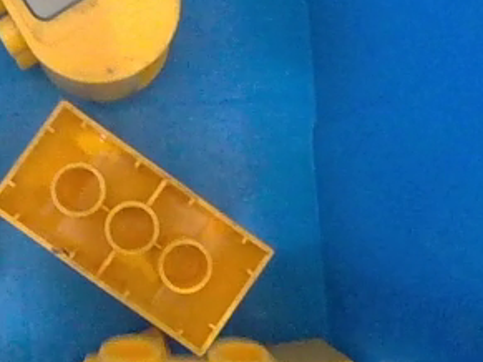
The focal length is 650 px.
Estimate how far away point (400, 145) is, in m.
0.13
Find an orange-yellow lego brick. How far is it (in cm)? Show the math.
Position in the image: (83, 193)
Endpoints: (24, 152), (238, 305)
Apparent span = √((238 − 24)² + (305 − 152)²) = 263 px
Physical span ≈ 6.5 cm
Distance from the camera = focal length × physical span ÷ apparent span = 650 × 6.5 ÷ 263 = 16.1 cm
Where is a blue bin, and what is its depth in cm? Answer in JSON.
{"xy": [429, 77], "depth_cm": 11.5}
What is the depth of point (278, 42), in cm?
18.6
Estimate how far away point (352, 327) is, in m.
0.16
